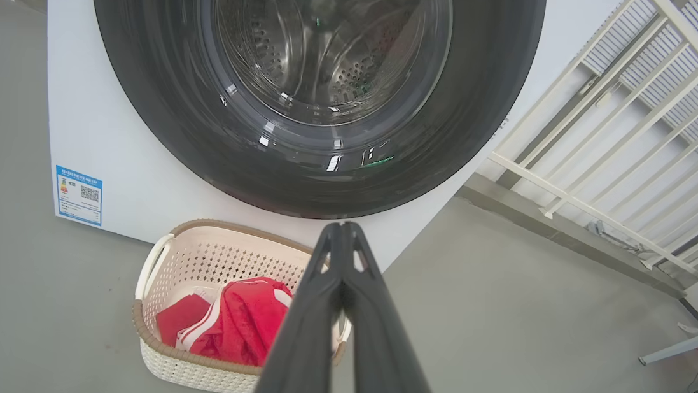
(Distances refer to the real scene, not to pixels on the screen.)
The distance separating the point at column 578, row 347 and the point at column 565, row 106 is roughly 1146 millimeters.
The vector from the point at column 242, row 300 to the point at column 446, row 256 has a length of 830 millimeters.
The camera's distance to the point at column 565, row 106 comes out to 1564 millimeters.
In this image, the depth of the point at column 242, row 300 is roughly 448 millimeters.
The distance separating the point at column 476, row 34 and the point at column 137, row 371 is roughly 638 millimeters.
